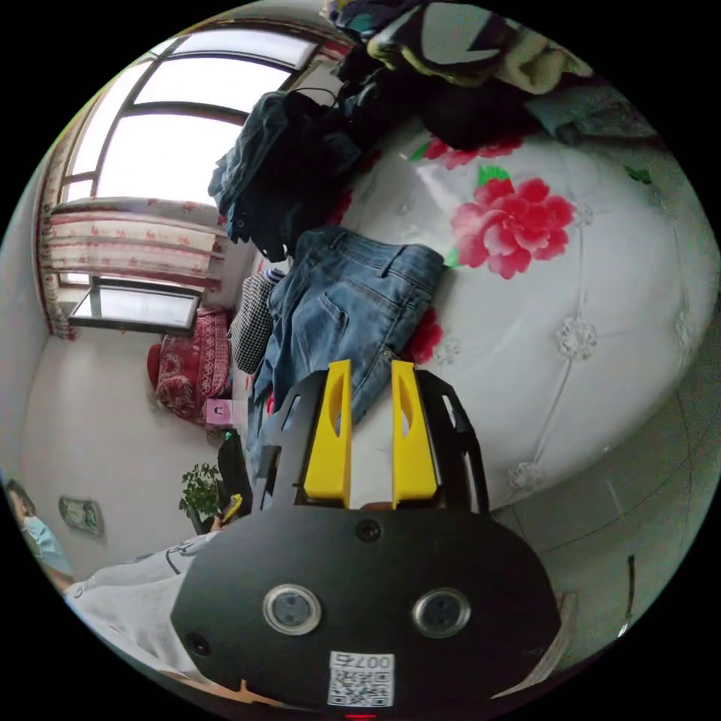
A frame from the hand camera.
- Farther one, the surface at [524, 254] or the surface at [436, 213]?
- the surface at [436, 213]
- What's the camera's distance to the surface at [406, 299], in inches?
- 8.8 inches
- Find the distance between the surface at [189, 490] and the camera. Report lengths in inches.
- 41.9 inches
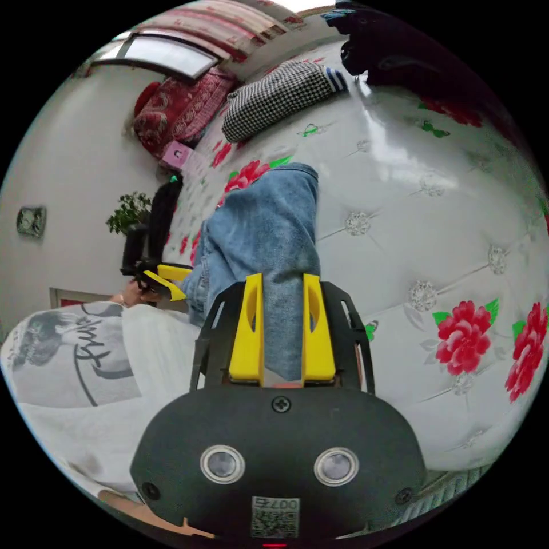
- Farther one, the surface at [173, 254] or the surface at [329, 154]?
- the surface at [173, 254]
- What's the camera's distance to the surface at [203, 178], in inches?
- 24.2 inches
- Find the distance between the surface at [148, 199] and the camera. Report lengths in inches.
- 38.6 inches
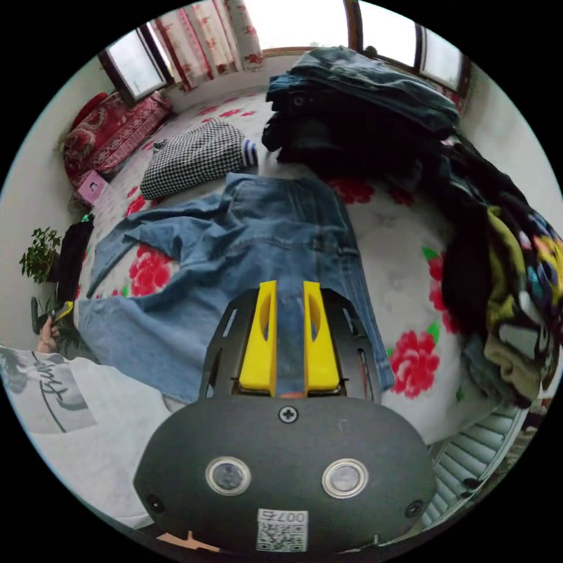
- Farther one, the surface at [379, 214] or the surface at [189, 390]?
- the surface at [379, 214]
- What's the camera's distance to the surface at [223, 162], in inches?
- 14.9 inches
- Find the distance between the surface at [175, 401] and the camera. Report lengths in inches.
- 10.6 inches
